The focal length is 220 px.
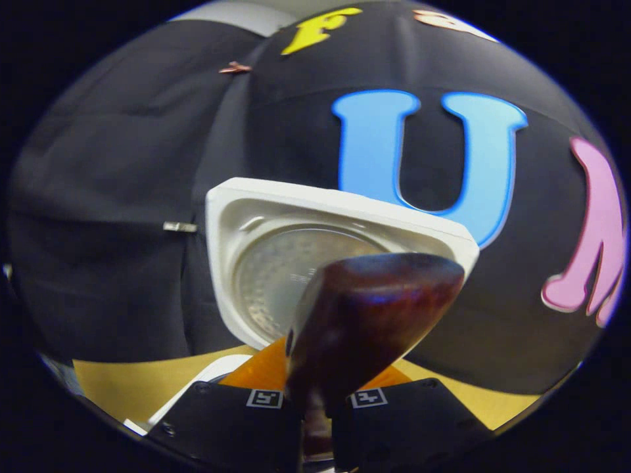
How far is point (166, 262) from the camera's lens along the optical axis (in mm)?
513

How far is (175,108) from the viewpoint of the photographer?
0.318m

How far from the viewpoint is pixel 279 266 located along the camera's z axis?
0.629 feet

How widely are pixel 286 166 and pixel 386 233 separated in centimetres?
37.2

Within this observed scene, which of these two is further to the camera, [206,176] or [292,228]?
[206,176]

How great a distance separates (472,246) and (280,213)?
6.06 inches

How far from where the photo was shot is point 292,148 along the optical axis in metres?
0.436

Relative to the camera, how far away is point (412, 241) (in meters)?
0.149

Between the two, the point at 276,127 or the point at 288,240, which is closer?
the point at 288,240

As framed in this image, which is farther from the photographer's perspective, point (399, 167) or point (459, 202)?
point (399, 167)

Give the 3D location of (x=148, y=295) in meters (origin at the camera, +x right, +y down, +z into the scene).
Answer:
(-0.566, 0.224, 0.530)

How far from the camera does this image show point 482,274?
24.4 cm

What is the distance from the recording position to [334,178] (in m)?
0.387

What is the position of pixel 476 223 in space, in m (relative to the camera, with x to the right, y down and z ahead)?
(0.227, -0.023, 0.234)

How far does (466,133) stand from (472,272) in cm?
23.6

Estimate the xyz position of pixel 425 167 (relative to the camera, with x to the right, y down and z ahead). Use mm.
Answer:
(166, -117, 272)

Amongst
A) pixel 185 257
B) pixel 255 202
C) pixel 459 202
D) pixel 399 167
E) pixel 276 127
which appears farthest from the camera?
pixel 185 257

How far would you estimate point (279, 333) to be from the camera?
21.8 centimetres

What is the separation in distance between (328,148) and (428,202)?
0.704 ft

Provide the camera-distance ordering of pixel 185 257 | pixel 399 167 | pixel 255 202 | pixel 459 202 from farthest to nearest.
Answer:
pixel 185 257
pixel 399 167
pixel 459 202
pixel 255 202

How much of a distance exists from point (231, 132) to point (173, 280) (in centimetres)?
52.1

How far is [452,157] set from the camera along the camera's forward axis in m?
0.240

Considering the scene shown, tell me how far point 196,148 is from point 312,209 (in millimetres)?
467
